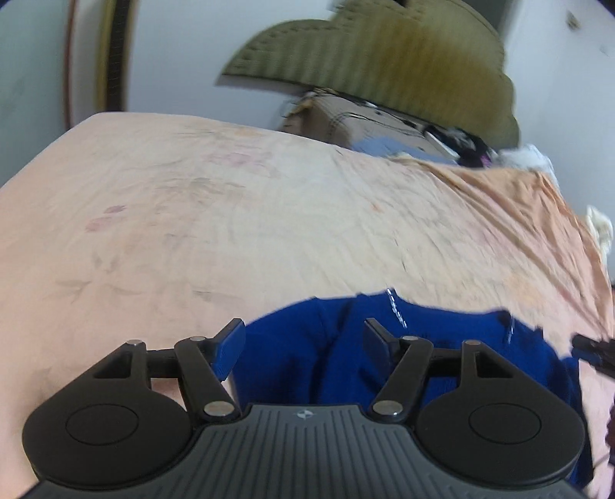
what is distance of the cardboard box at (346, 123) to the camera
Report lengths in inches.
Approximately 34.6 in
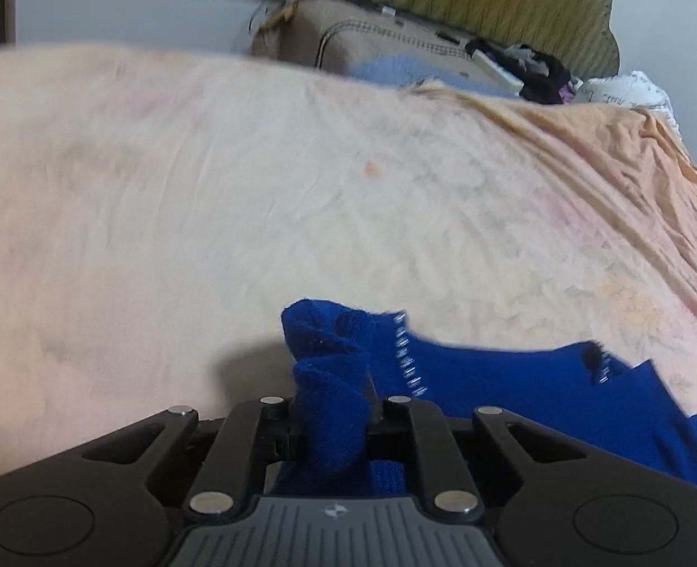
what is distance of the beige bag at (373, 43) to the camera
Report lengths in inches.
Approximately 30.4 in
